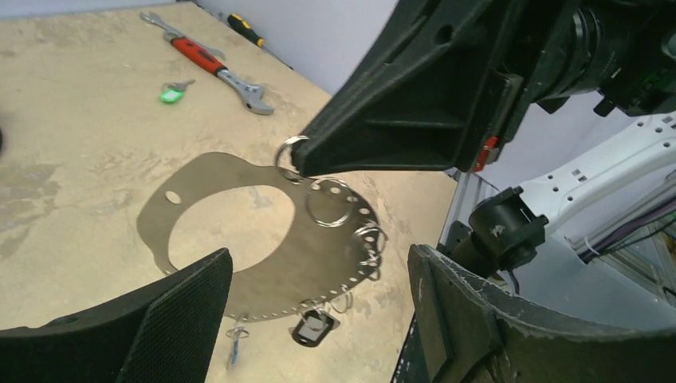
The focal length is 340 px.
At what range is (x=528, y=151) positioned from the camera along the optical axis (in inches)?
26.42

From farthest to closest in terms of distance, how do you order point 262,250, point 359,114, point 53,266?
point 262,250
point 53,266
point 359,114

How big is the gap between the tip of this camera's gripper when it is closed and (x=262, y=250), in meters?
0.280

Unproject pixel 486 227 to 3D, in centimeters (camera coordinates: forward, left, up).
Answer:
(43.0, -18.0, -4.1)

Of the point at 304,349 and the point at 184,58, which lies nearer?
the point at 304,349

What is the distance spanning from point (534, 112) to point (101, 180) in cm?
68.9

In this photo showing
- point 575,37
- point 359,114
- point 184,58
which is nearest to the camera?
point 359,114

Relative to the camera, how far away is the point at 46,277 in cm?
30.0

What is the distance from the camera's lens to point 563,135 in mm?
628

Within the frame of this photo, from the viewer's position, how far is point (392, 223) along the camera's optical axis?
0.539m

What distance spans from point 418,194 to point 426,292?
0.510m

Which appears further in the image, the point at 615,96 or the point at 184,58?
the point at 184,58

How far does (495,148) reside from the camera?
0.168m

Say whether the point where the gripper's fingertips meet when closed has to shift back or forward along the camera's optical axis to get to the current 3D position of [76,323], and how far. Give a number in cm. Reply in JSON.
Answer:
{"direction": "back", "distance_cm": 8.2}

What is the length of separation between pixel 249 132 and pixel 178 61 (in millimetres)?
197

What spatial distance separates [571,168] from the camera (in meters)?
0.412

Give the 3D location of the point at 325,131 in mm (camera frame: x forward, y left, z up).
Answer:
(146, 8, 27)

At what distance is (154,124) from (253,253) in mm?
238

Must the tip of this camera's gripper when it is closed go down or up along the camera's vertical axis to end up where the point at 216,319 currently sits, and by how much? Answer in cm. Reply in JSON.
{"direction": "down", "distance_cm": 1.9}

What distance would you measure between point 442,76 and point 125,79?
0.524 metres

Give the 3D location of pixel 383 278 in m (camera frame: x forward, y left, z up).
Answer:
(0.459, -0.054, -0.113)

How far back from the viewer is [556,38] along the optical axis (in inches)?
5.61

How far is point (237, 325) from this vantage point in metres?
0.337

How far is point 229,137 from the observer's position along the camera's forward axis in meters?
0.515

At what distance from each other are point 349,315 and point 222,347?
14.5 centimetres

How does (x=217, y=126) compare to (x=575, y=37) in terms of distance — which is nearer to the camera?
(x=575, y=37)

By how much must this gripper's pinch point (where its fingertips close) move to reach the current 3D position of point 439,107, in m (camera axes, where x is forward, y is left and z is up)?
(0.017, -0.054, 0.066)
